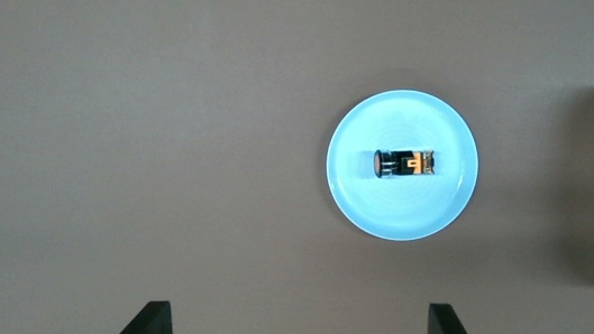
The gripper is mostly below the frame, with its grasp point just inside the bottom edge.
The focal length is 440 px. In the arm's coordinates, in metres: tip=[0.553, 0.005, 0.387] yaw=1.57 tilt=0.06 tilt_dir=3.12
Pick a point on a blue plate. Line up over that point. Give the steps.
Blue plate: at (411, 207)
Going straight down, the gripper lands at: (319, 204)
Error right in the image ≈ 0.116 m
Error up in the image ≈ -0.006 m
Image right, in the arm's axes = (cos(yaw), sin(yaw)) = (cos(1.57), sin(1.57)) = (0.001, 1.000)
Image up, in the arm's axes = (-sin(yaw), cos(yaw)) = (-1.000, 0.001)
Move = error right * image right + error up * image up = 0.116 * (0.001, 1.000) + (-0.006) * (-1.000, 0.001) = (0.006, 0.116) m
Target = tip + move = (0.553, 0.005) + (0.006, 0.116) = (0.559, 0.121) m
Distance to move = sqrt(0.006^2 + 0.116^2) = 0.116 m
Lined up already (within 0.02 m)? 0.116 >= 0.02, so no
